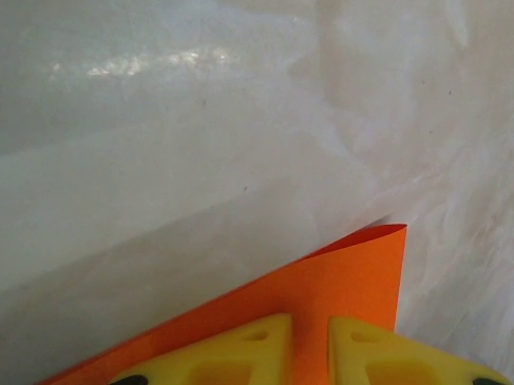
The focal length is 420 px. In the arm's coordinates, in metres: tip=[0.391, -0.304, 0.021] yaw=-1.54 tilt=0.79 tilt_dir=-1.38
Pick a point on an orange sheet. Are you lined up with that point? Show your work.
Orange sheet: pixel (350, 275)
Spot straight below the gripper: (300, 329)
Gap right in the image ≈ 0.016 m
Gap up in the image ≈ 0.008 m
Image right, in the arm's axes = (cos(yaw), sin(yaw)) = (cos(-1.54), sin(-1.54)) = (0.031, -1.000)
Image up, in the arm's axes = (-sin(yaw), cos(yaw)) = (1.000, 0.031)
Move = gap right × image right + gap up × image up = 0.016 × (0.031, -1.000) + 0.008 × (1.000, 0.031) = (0.008, -0.016) m
Target = tip + move = (0.391, -0.304) + (0.008, -0.016) = (0.399, -0.320) m
Distance to move = √(0.008² + (-0.016)²) = 0.018 m
Lined up (within 0.02 m)? 0.018 < 0.02, so yes
